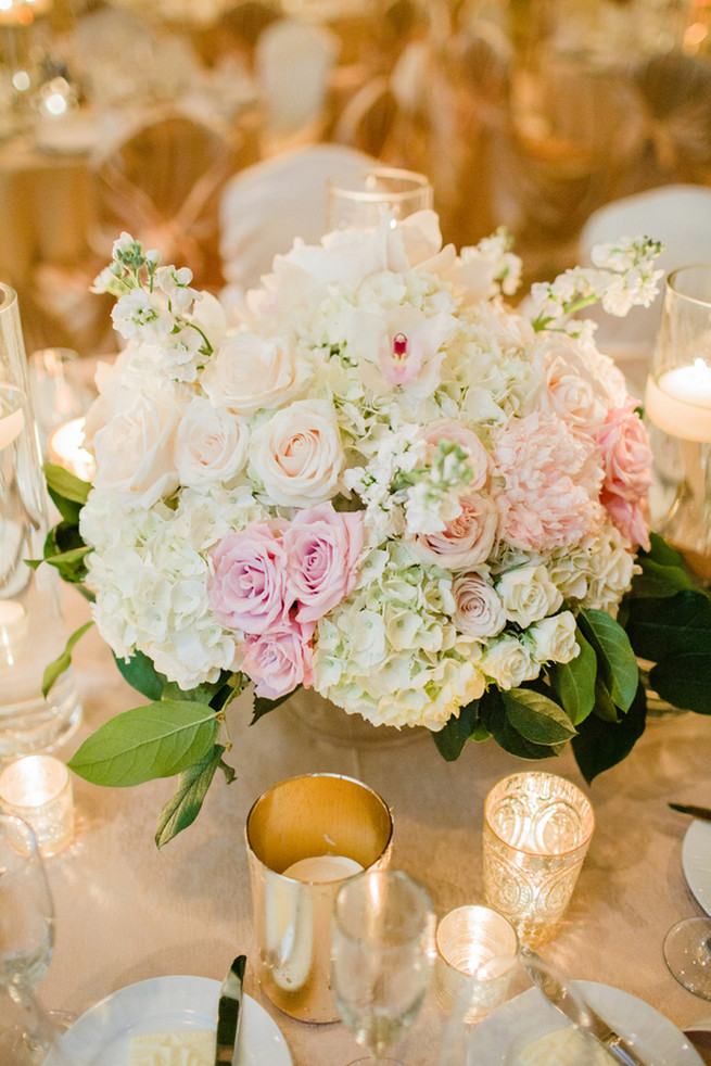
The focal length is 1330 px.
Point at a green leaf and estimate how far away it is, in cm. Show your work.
Position in the image: (147, 744)
Edges: (72, 769), (216, 720)
Size in pixels = √((216 − 72)² + (769 − 720)²) = 152 px
True size ≈ 9.1 cm
Depth = focal length × true size / size in pixels = 1330 × 9.1 / 152 = 79.6 cm
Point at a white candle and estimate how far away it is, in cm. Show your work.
Position in the image: (322, 868)
Edges: (283, 872), (362, 866)
Size in pixels = √((362 − 283)² + (872 − 866)²) = 79 px
True size ≈ 4.7 cm
Depth = focal length × true size / size in pixels = 1330 × 4.7 / 79 = 79.1 cm
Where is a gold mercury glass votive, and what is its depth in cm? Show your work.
Position in the image: (308, 880)
Edges: (284, 1011), (328, 774)
Size in pixels = √((328 − 284)² + (1011 − 774)²) = 241 px
True size ≈ 14.1 cm
Depth = focal length × true size / size in pixels = 1330 × 14.1 / 241 = 77.8 cm
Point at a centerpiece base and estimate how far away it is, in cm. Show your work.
Position in the image: (345, 723)
Edges: (284, 705), (421, 738)
Size in pixels = √((421 − 284)² + (738 − 705)²) = 141 px
True size ≈ 9.8 cm
Depth = focal length × true size / size in pixels = 1330 × 9.8 / 141 = 92.4 cm
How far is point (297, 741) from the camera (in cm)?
94.9
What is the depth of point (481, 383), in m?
0.810
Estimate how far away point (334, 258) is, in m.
0.879
